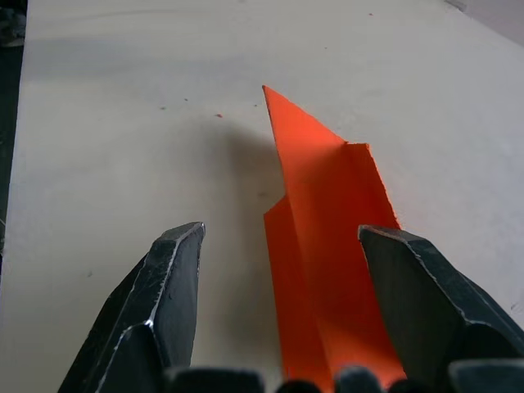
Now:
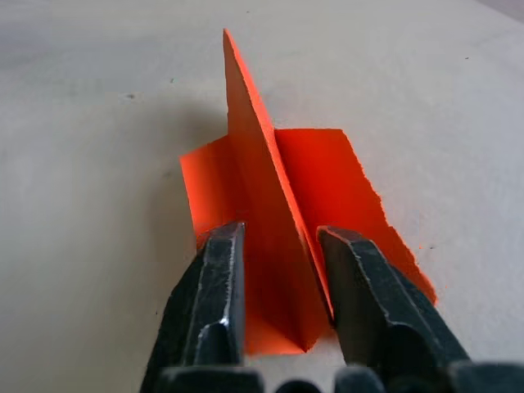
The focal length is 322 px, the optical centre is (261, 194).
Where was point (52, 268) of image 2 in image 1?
hidden
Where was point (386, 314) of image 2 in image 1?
on the gripper
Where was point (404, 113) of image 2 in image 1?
[470, 160]
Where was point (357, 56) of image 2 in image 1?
[421, 101]
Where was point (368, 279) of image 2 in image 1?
on the gripper
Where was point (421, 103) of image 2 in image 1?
[486, 152]
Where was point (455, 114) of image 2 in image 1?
[519, 165]
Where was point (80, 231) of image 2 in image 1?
hidden
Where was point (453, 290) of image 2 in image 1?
out of view
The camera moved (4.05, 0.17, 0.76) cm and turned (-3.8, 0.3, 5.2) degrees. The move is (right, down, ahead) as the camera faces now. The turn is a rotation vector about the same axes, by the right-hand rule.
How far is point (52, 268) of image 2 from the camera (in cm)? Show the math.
In image 1: hidden, so can't triangulate
Estimated depth ≈ 13.0 cm
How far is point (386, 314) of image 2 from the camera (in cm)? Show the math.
In image 1: it moves with the camera, so can't triangulate
Estimated depth ≈ 6.0 cm
